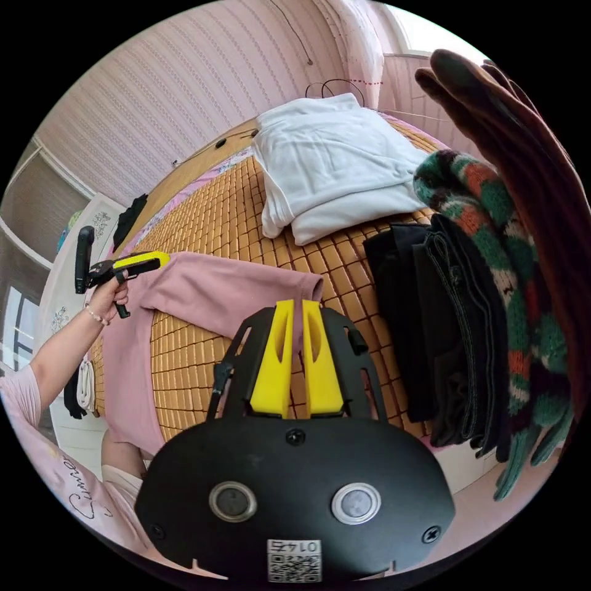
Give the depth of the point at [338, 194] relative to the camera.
226 millimetres

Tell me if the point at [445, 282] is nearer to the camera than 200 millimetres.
yes

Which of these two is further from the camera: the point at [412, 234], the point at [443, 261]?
the point at [412, 234]

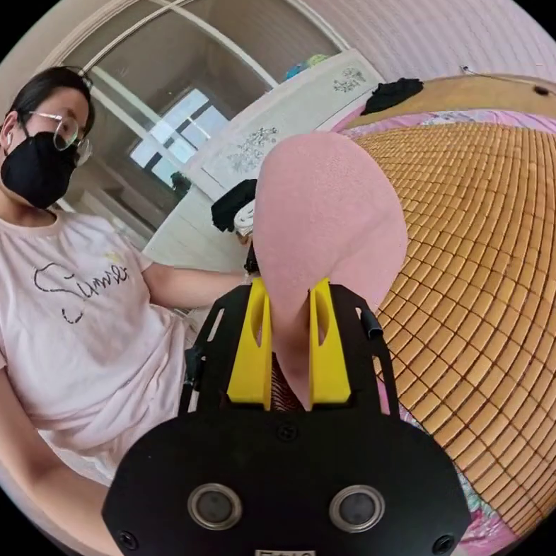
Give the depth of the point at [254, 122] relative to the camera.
957 millimetres

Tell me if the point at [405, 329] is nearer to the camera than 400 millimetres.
yes

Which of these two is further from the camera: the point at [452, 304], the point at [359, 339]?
the point at [452, 304]

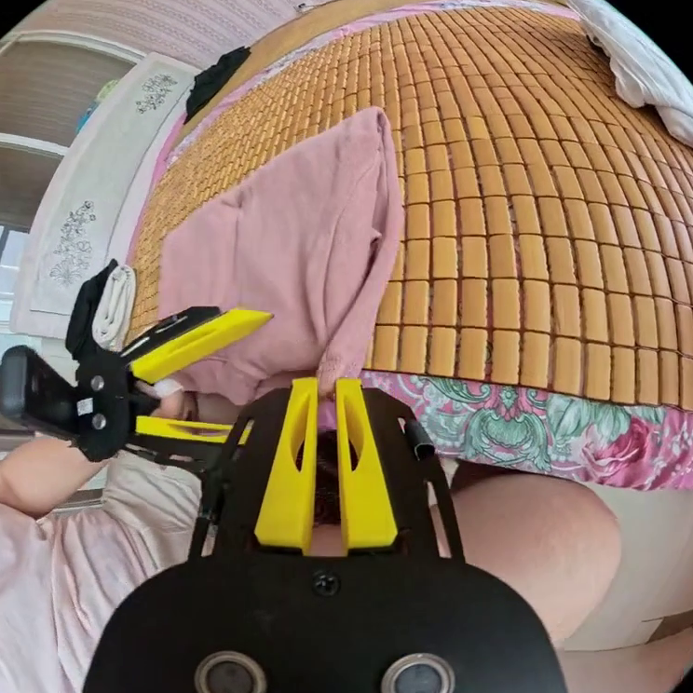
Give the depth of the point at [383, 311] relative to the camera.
208 millimetres

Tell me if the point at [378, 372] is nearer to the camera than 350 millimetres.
yes

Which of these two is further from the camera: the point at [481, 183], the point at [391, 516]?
the point at [481, 183]

